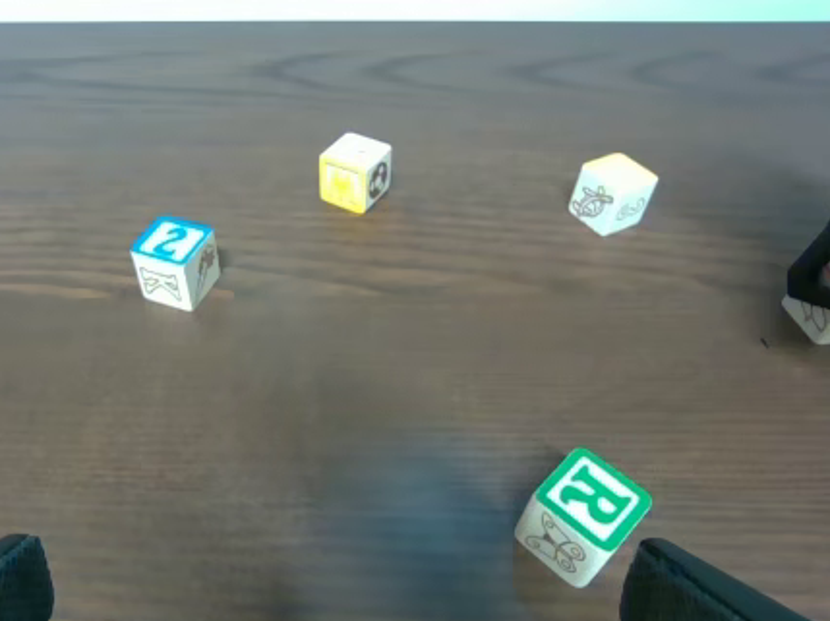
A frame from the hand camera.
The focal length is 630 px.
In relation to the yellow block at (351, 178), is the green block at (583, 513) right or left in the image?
Right.
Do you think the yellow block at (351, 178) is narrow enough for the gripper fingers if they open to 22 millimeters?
No.
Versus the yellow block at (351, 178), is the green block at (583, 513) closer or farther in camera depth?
Closer.
